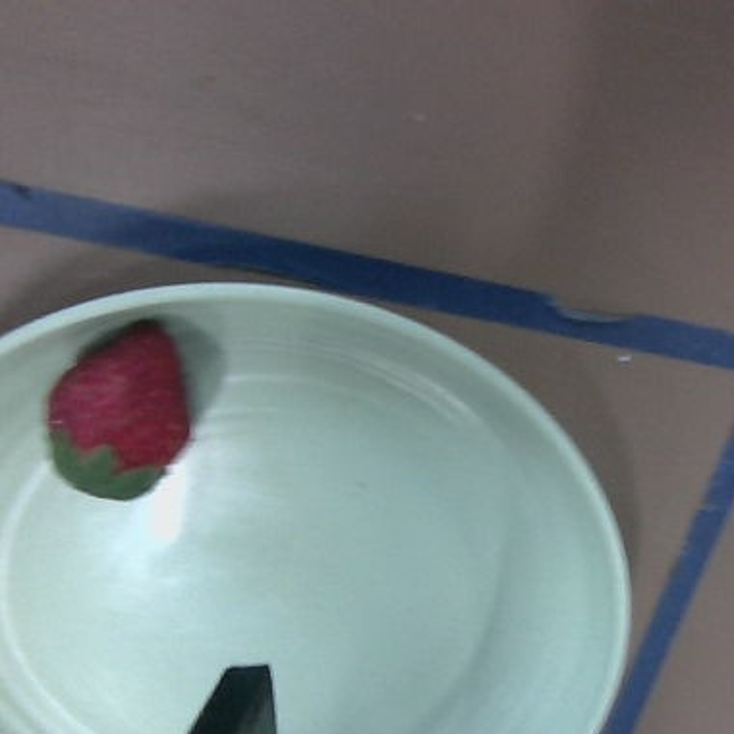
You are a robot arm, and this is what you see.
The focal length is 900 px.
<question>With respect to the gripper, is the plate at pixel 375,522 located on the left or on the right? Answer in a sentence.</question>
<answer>Relative to the gripper, the plate at pixel 375,522 is on the left.</answer>
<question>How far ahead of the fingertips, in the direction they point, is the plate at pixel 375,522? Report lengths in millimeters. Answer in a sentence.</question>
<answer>Only counting the approach direction, the plate at pixel 375,522 is forward of the fingertip plane by 81 mm.</answer>
